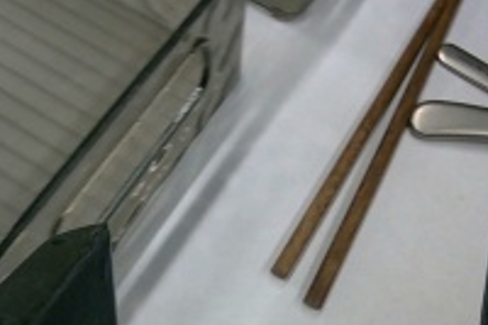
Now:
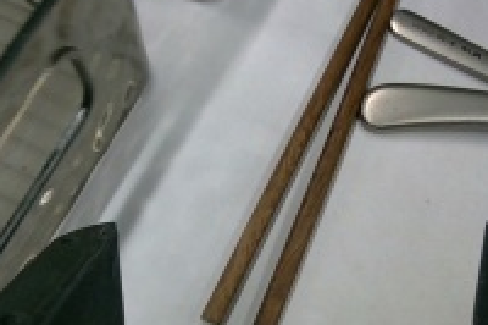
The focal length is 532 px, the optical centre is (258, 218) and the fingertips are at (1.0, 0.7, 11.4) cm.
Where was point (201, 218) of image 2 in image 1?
[275, 192]
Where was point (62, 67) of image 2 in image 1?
[195, 56]
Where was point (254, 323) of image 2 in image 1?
[315, 279]
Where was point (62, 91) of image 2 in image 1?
[190, 74]
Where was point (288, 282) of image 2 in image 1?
[345, 248]
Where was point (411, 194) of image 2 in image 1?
[447, 190]
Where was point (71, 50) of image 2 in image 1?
[206, 42]
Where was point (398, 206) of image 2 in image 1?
[437, 199]
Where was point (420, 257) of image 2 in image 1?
[453, 241]
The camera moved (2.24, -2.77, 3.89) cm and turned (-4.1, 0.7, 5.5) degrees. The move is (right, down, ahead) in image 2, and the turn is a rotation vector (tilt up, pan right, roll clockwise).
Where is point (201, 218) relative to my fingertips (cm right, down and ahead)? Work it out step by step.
Match in image 1: (275, 192)
Lens distortion: small
Without the rotation = (275, 192) rotated by (4.1, -0.7, -5.5) degrees = (264, 153)
Parallax in y = 153 − 218 = -65 px
Pixels from centre = 153 − 218 = -65 px
Depth = (focal length × move down − pixels from centre × move ahead) ÷ parallax = (532 × (-2.77) − (-65) × 3.89) ÷ (-65) = (-1473.64 − (-252.85)) ÷ (-65) = -1220.79 ÷ (-65) = 18.8 cm
Right of the camera = (x − centre x) × depth ÷ focal length = (201 − 258) × 18.8 ÷ 532 = -2.0 cm
Down from the camera = (y − centre y) × depth ÷ focal length = (218 − 218) × 18.8 ÷ 532 = 0.0 cm
From the fingertips = (right, down, depth) − fingertips = (-2.0, 0.0, 18.8) − (1.0, 0.7, 11.4) = (-3.0, -0.7, 7.4) cm
Between the fingers? no
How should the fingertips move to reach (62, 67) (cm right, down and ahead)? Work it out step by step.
Match in image 1: (195, 56)
Lens distortion: small
Without the rotation = (195, 56) rotated by (4.1, -0.7, -5.5) degrees = (169, 21)
Parallax in x = 169 − 62 = 107 px
Pixels from centre = 169 − 258 = -89 px
Depth = (focal length × move right − pixels from centre × move ahead) ÷ parallax = (532 × 2.24 − (-89) × 3.89) ÷ 107 = (1191.68 − (-346.21)) ÷ 107 = 1537.89 ÷ 107 = 14.4 cm
Right of the camera = (x − centre x) × depth ÷ focal length = (62 − 258) × 14.4 ÷ 532 = -5.3 cm
Down from the camera = (y − centre y) × depth ÷ focal length = (67 − 218) × 14.4 ÷ 532 = -4.1 cm
From the fingertips = (right, down, depth) − fingertips = (-5.3, -4.1, 14.4) − (1.0, 0.7, 11.4) = (-6.3, -4.8, 3.0) cm
Between the fingers? no
